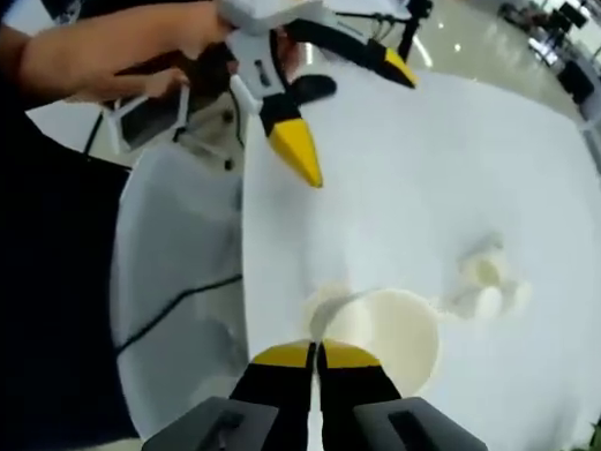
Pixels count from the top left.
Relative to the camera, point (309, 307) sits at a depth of 33 cm.
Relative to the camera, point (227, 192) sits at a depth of 37 cm.
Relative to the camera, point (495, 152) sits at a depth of 38 cm.
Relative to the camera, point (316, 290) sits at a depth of 33 cm.
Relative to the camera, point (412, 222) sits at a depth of 35 cm.
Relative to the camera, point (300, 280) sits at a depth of 34 cm.
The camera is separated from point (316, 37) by 18 cm.
